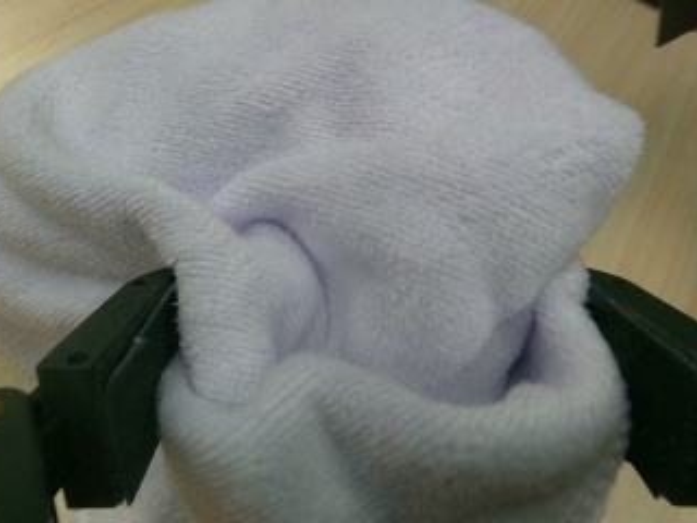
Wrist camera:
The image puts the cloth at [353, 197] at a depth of 0.085 meters.
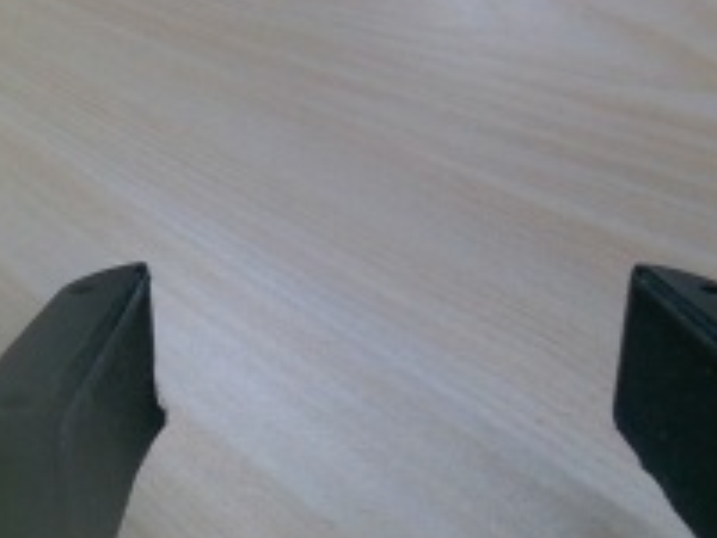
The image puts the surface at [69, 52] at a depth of 0.242 meters.
